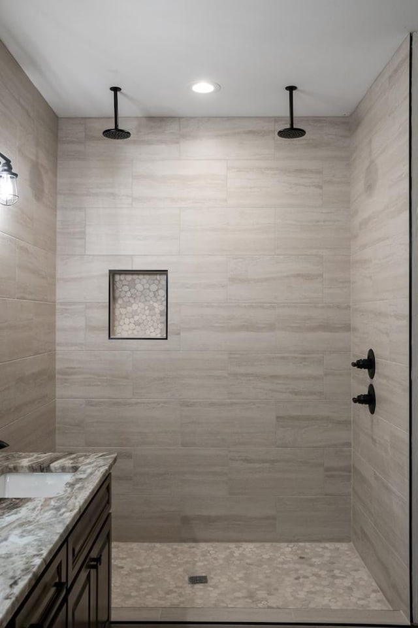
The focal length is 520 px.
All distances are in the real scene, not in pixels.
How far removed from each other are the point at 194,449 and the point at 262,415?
1.60 ft

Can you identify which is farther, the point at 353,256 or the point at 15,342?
the point at 353,256

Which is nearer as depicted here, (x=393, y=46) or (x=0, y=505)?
(x=0, y=505)

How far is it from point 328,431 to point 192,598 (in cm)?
128

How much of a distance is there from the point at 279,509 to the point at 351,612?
0.85 metres

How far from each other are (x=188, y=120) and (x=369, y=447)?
90.6 inches

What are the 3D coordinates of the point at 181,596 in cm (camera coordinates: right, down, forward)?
(-14, 146, 268)

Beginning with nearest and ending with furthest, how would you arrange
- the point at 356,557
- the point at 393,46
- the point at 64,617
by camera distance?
1. the point at 64,617
2. the point at 393,46
3. the point at 356,557

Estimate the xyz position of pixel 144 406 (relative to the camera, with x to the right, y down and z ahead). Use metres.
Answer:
(-0.41, 0.59, 3.33)

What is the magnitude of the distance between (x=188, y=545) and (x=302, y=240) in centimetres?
207

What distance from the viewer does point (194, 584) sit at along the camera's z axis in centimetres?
280

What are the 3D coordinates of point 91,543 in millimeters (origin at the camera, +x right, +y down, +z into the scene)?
(-419, 820, 1853)

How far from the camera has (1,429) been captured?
2.49 m

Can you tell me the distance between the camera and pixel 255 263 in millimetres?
3322

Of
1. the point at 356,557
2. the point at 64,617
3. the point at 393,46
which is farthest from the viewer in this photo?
the point at 356,557

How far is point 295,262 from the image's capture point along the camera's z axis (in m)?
3.32

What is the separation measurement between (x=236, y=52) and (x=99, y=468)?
6.70 feet

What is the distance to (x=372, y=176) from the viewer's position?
288 cm

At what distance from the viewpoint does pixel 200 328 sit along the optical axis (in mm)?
3324

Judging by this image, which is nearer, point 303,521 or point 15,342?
point 15,342

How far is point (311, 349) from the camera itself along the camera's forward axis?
3314 mm

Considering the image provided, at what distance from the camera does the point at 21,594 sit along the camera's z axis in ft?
3.70

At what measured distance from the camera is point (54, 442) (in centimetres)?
331
